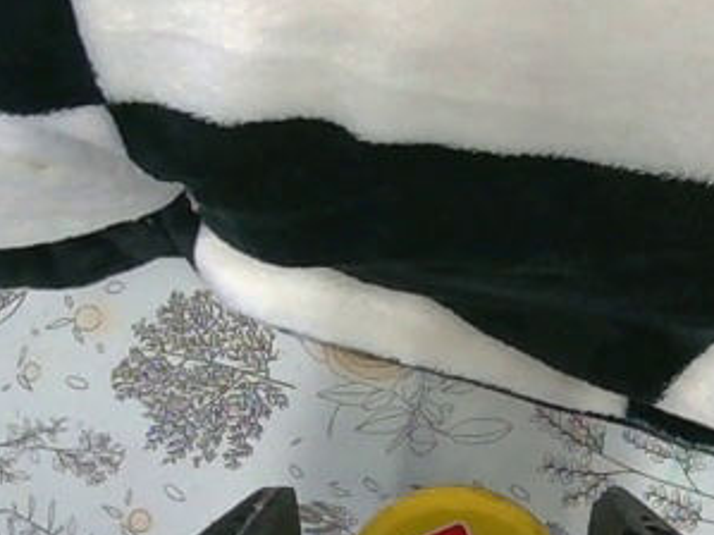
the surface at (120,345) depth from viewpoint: 0.355 m
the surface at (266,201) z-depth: 0.239 m
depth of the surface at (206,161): 0.224 m
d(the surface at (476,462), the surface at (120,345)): 0.126 m
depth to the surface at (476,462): 0.326 m
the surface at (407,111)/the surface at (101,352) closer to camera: the surface at (407,111)
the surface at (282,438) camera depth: 0.337 m
